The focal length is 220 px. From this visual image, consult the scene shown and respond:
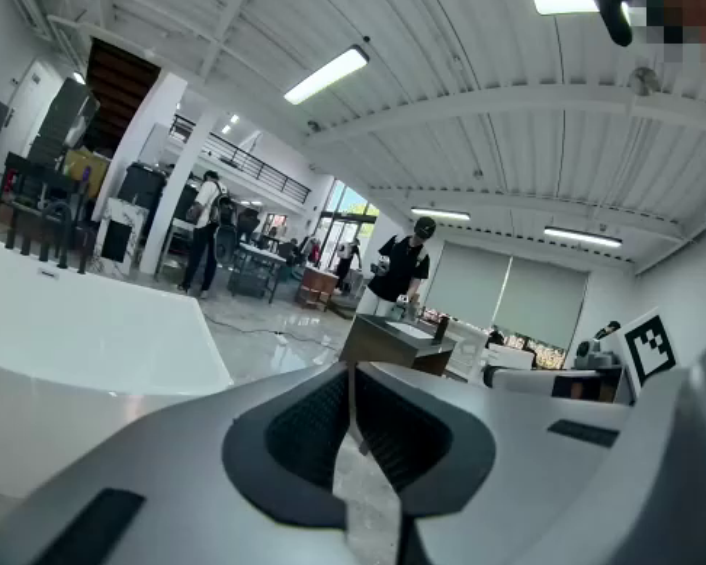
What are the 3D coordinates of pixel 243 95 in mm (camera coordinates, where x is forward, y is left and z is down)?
(2275, 1586, -2640)

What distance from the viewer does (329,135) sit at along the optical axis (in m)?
2.77

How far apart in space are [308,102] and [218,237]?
2094 millimetres

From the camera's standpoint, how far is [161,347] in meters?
0.60

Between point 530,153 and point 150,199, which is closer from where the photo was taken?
point 530,153

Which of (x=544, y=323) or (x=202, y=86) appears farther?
(x=544, y=323)

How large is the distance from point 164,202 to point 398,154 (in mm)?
3335

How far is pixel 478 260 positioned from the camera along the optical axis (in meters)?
4.49

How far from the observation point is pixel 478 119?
1716 millimetres

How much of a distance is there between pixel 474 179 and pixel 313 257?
3.58 meters

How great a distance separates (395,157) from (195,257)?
3.09m

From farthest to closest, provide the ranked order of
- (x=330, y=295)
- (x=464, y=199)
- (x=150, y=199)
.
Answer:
1. (x=330, y=295)
2. (x=464, y=199)
3. (x=150, y=199)

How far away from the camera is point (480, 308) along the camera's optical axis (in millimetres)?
4440

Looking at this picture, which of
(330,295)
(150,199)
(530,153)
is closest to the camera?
(530,153)

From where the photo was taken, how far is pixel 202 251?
2.24 metres

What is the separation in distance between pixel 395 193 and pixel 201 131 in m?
3.50

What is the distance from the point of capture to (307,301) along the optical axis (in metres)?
4.18

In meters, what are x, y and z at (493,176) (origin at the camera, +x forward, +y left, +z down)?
(2.546, -1.975, -1.438)

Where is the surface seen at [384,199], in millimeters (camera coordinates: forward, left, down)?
(4427, -670, -1756)

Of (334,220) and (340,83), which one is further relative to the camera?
(334,220)

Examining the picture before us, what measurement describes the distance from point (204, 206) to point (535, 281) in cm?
587.4

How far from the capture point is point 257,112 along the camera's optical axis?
8.341ft

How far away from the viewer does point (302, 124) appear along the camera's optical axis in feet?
9.38
